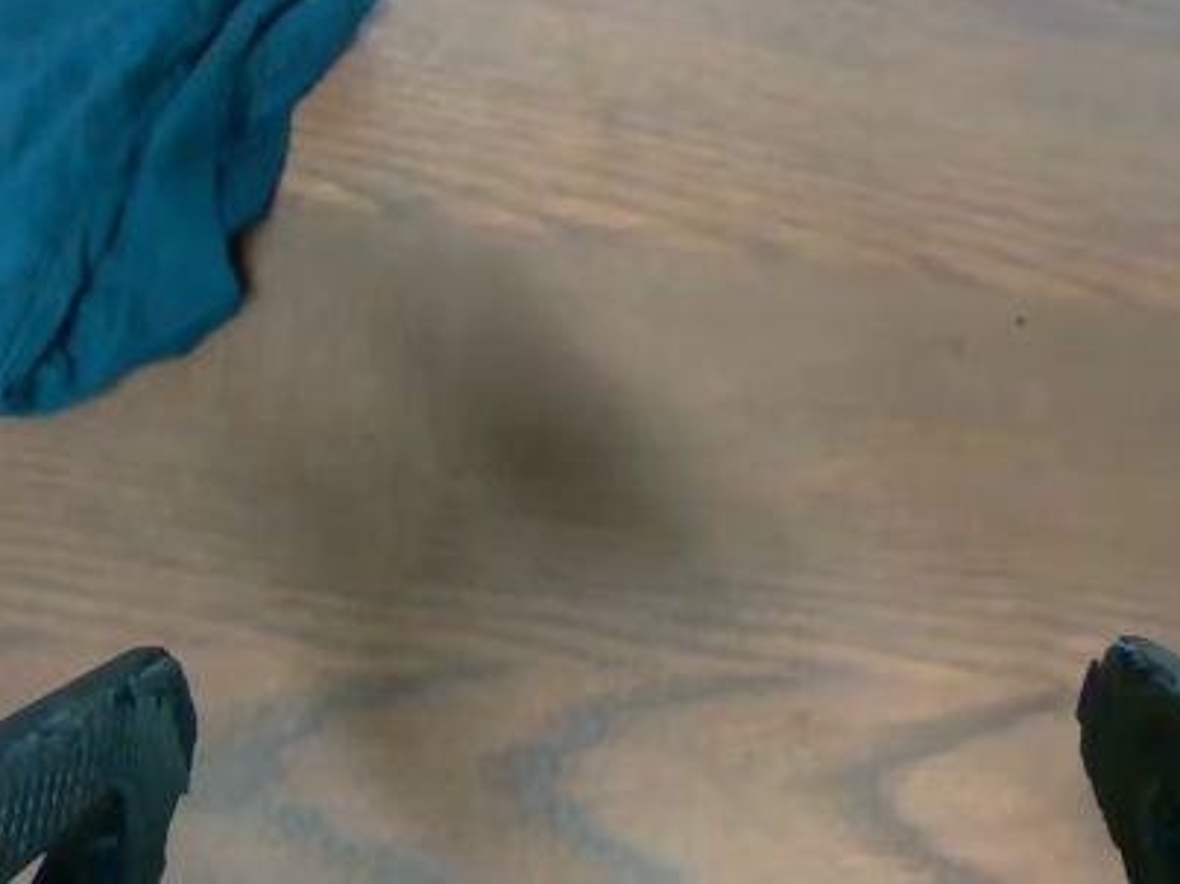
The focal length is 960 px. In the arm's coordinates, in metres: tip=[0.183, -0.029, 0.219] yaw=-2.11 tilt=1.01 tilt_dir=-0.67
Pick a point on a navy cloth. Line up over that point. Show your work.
Navy cloth: at (19, 48)
Spot straight below the gripper: (472, 846)
Offset right in the picture ≈ -0.204 m
Offset up in the picture ≈ 0.271 m
Picture right, in the arm's axes = (cos(yaw), sin(yaw)) = (cos(-2.11), sin(-2.11)) = (-0.513, -0.858)
Picture up, in the arm's axes = (-sin(yaw), cos(yaw)) = (0.858, -0.513)
Move = offset right × picture right + offset up × picture up = -0.204 × (-0.513, -0.858) + 0.271 × (0.858, -0.513) = (0.337, 0.036) m
New position = tip + move = (0.183, -0.029) + (0.337, 0.036) = (0.520, 0.007) m
Distance to move = √(0.337² + 0.036²) = 0.339 m
Lined up to begin with (within 0.02 m)? 0.339 ≥ 0.02, so no
